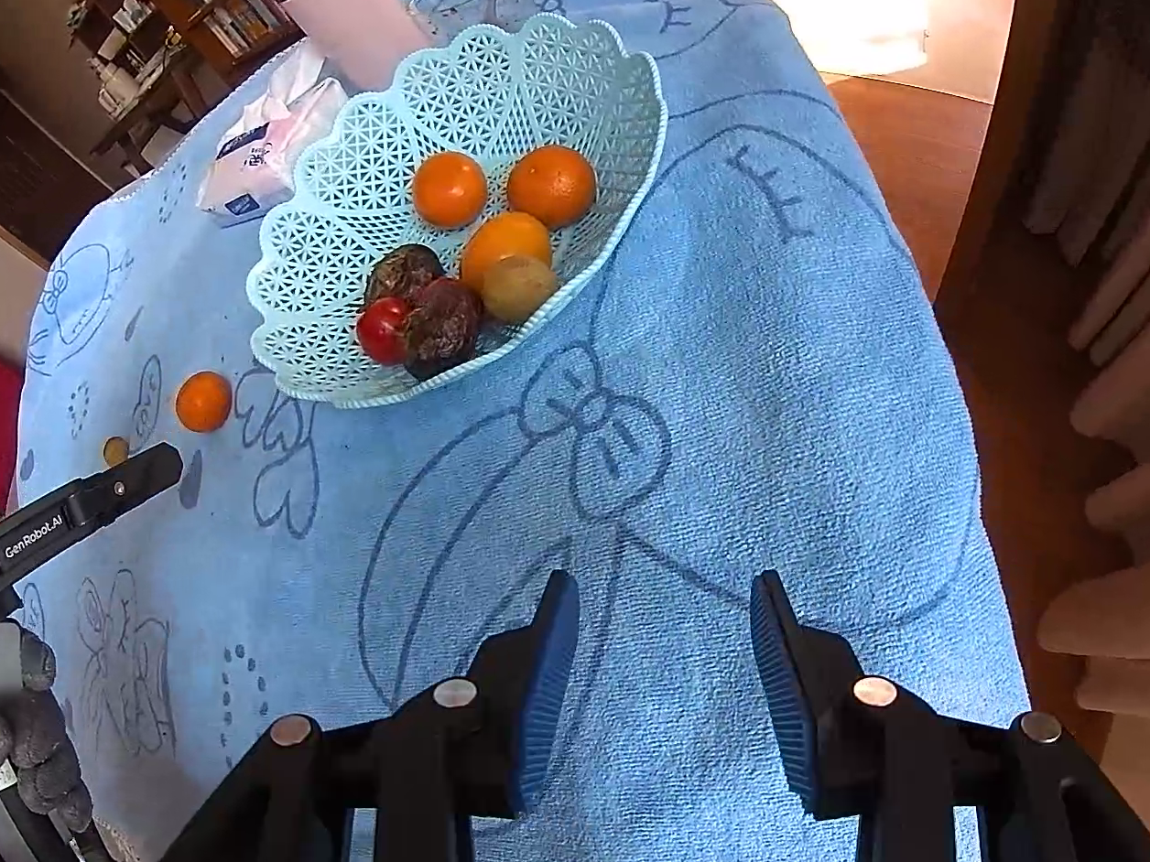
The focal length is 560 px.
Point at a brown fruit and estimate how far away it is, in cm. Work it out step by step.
Position in the image: (520, 283)
Edge pixels: (489, 313), (540, 262)
Span in the image = √((540 − 489)² + (313 − 262)²) = 72 px
Physical span ≈ 2.6 cm
Depth = focal length × physical span ÷ span in the image = 560 × 2.6 ÷ 72 = 20.2 cm
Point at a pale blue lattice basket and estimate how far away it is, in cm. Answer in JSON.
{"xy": [490, 97], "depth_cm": 25.4}
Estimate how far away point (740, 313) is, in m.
0.19
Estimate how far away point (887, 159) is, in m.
1.05
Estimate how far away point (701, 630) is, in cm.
17.2
